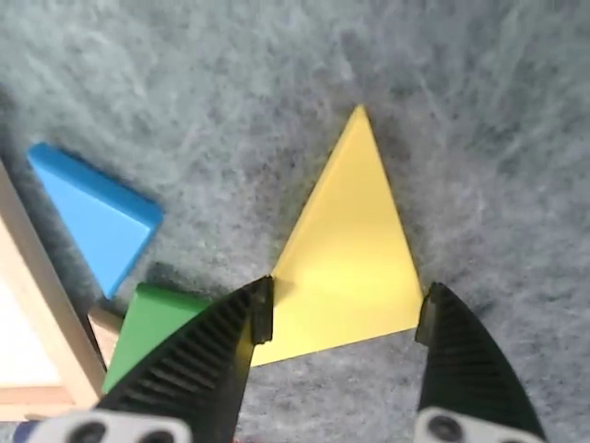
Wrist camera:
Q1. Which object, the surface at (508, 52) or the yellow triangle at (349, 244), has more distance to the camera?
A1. The yellow triangle at (349, 244) is further away.

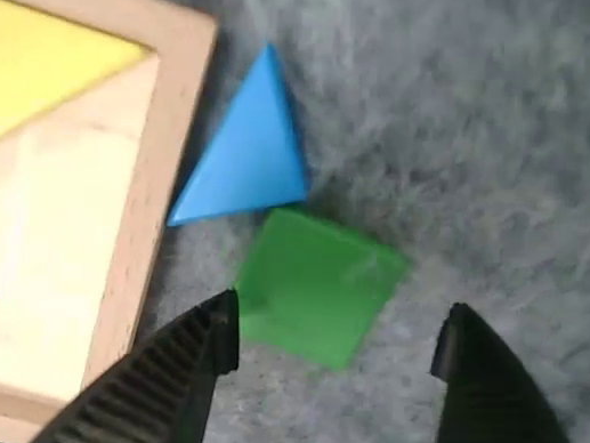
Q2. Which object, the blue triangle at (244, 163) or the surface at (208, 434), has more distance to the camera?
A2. The surface at (208, 434) is further away.

